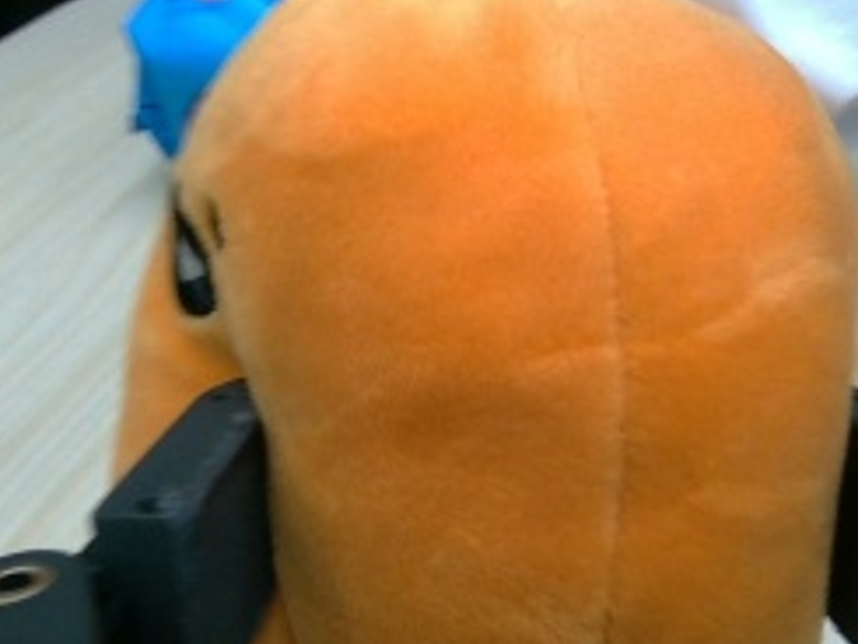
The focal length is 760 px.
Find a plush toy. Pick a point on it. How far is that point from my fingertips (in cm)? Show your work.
Where the fingertips would meet: pixel (530, 421), depth ≈ 11.4 cm
Plush toy: pixel (509, 246), depth ≈ 6.3 cm
Ahead = object depth − fingertip depth = 6.3 − 11.4 = -5.1 cm
Right of the fingertips ≈ -0.6 cm
Down from the fingertips ≈ -1.8 cm
Total distance = √(ahead² + right² + down²) = √((-5.1)² + (-0.6)² + (-1.8)²) = 5.4 cm
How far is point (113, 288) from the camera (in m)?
0.28
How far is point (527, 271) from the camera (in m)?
0.06
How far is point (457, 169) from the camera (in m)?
0.06
